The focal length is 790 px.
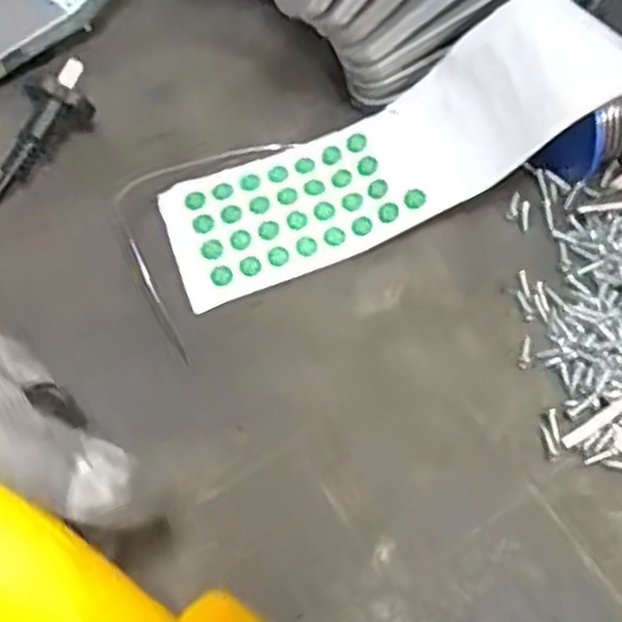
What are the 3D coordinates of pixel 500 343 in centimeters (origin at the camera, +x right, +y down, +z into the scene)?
(7.9, 1.4, 32.9)

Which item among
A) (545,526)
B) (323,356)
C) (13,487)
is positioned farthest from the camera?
(323,356)

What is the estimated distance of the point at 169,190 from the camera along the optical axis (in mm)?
360

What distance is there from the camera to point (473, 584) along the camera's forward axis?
292mm

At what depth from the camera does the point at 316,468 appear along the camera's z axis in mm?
317

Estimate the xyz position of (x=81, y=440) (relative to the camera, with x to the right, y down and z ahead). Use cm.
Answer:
(-6.4, 3.6, 22.5)

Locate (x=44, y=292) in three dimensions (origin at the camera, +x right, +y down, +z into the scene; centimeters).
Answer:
(-11.4, -0.8, 34.6)

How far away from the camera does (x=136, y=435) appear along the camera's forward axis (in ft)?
1.06

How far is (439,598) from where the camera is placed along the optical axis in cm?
29.0

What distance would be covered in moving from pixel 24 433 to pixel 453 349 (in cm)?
17.8

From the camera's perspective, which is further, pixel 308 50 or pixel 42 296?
pixel 308 50

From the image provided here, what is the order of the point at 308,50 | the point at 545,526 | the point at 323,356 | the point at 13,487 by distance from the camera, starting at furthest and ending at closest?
1. the point at 308,50
2. the point at 323,356
3. the point at 545,526
4. the point at 13,487

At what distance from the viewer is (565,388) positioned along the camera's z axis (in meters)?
0.32

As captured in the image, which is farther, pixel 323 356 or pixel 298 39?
pixel 298 39

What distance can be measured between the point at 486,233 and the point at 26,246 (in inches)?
8.01

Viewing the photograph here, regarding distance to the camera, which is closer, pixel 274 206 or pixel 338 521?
pixel 338 521

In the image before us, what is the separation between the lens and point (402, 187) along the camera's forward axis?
34.6cm

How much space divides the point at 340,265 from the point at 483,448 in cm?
9.8

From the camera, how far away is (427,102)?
352mm

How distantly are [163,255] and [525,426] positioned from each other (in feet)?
0.56

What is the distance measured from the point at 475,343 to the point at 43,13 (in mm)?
258

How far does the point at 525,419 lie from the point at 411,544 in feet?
0.22

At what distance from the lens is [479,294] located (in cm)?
33.9
